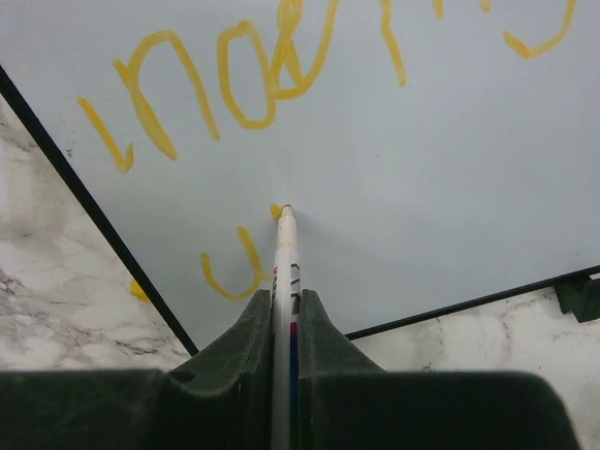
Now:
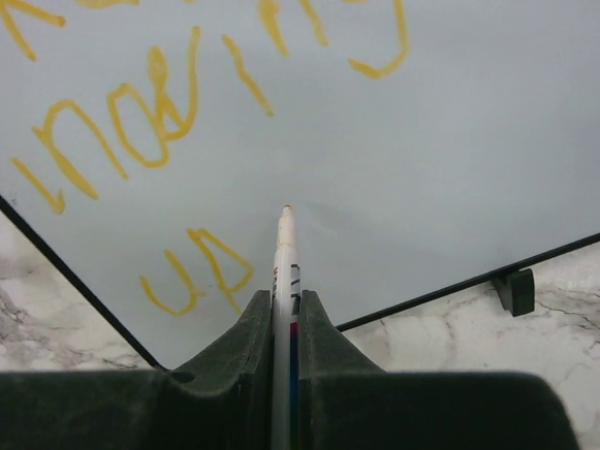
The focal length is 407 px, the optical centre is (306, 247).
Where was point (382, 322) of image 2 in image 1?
[438, 320]
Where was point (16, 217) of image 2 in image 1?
[67, 171]
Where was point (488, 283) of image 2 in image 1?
[552, 287]
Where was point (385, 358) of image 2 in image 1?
[438, 356]
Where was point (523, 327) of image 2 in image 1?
[579, 332]
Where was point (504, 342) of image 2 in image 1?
[559, 346]
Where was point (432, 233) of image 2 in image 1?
[521, 232]
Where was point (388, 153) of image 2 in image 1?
[509, 143]
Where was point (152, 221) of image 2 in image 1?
[234, 192]
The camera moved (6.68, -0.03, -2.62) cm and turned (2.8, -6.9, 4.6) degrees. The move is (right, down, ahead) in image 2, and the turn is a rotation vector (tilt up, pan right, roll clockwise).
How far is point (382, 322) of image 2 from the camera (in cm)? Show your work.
Match in image 1: (438, 320)
Lens distortion: small
Without the rotation = (438, 320) rotated by (-2.8, 6.9, -4.6) degrees = (503, 331)
Shift in x = 503 - 382 = 121 px
Pixels from centre = 503 - 306 = 197 px
Depth = (focal length * move right - pixels from centre * move ahead) / shift = (407 * 6.68 - 197 * (-2.62)) / 121 = (2718.76 - (-516.14)) / 121 = 3234.9 / 121 = 26.7 cm
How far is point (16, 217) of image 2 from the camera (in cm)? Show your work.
Match in image 1: (67, 171)
Lens distortion: small
Without the rotation = (67, 171) rotated by (-2.8, 6.9, -4.6) degrees = (126, 212)
Shift in x = 126 - 16 = 110 px
Pixels from centre = 126 - 306 = -180 px
Depth = (focal length * move right - pixels from centre * move ahead) / shift = (407 * 6.68 - (-180) * (-2.62)) / 110 = (2718.76 - 471.6) / 110 = 2247.16 / 110 = 20.4 cm
